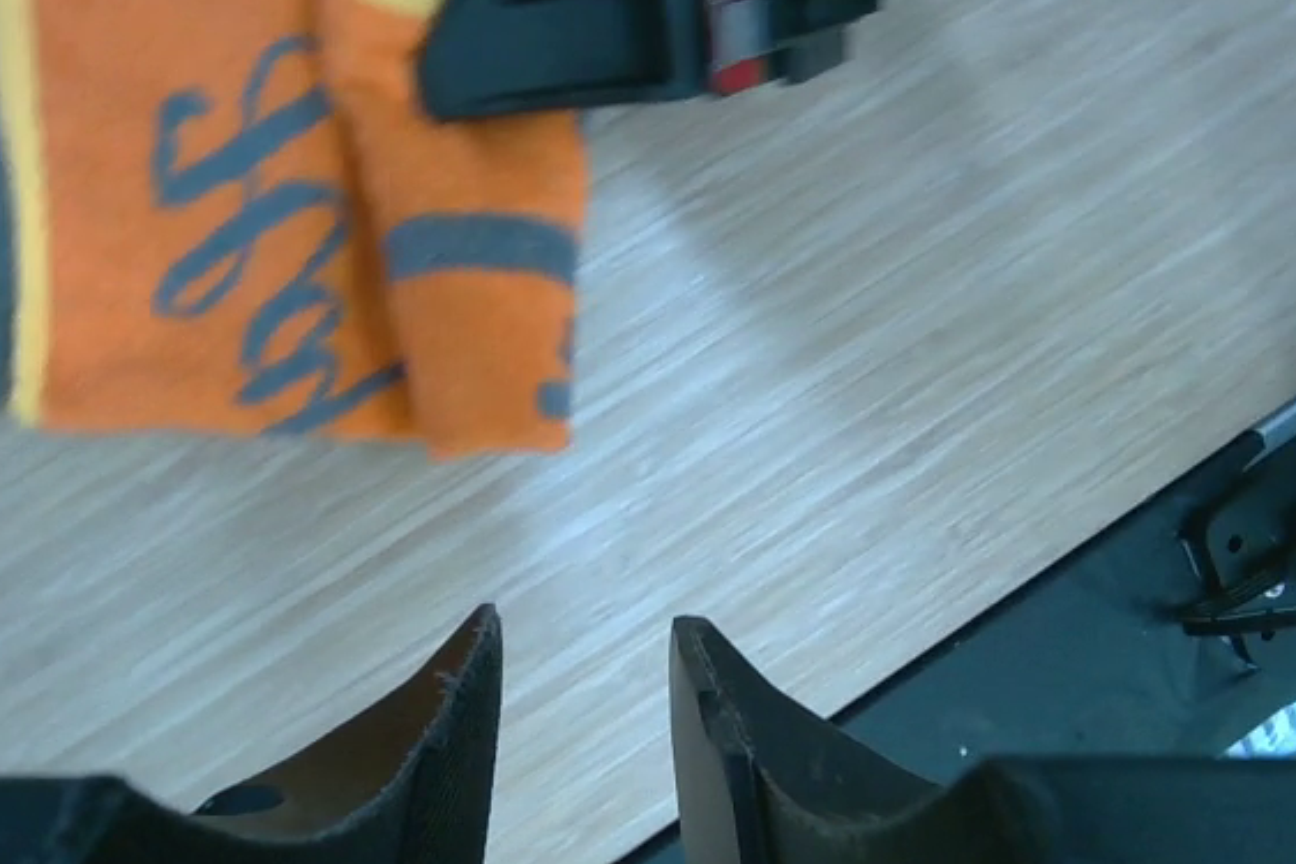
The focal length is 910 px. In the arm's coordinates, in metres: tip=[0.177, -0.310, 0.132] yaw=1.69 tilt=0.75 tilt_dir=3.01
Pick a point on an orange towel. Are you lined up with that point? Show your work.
Orange towel: at (187, 210)
Going straight down, the gripper lands at: (503, 524)
Error right in the image ≈ -0.078 m
Error up in the image ≈ 0.082 m
Image right, in the arm's axes = (cos(yaw), sin(yaw)) = (cos(1.69), sin(1.69)) = (-0.119, 0.993)
Image up, in the arm's axes = (-sin(yaw), cos(yaw)) = (-0.993, -0.119)
Move = error right × image right + error up × image up = -0.078 × (-0.119, 0.993) + 0.082 × (-0.993, -0.119) = (-0.072, -0.087) m
Target = tip + move = (0.177, -0.310) + (-0.072, -0.087) = (0.105, -0.397) m
Length of the move = √((-0.072)² + (-0.087)²) = 0.113 m
Lined up (within 0.02 m)? 0.113 ≥ 0.02, so no
